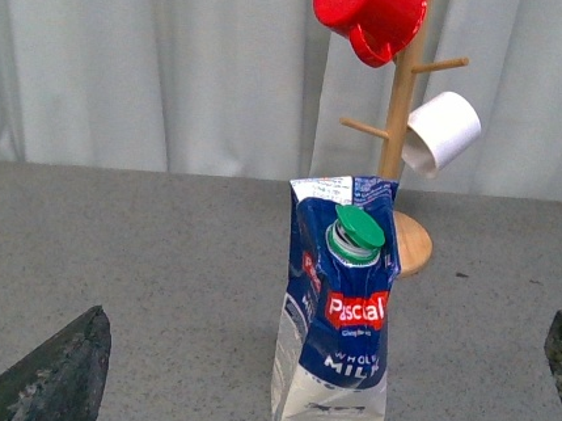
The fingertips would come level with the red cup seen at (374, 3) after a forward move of 14.2 in.
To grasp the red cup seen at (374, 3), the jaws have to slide right.
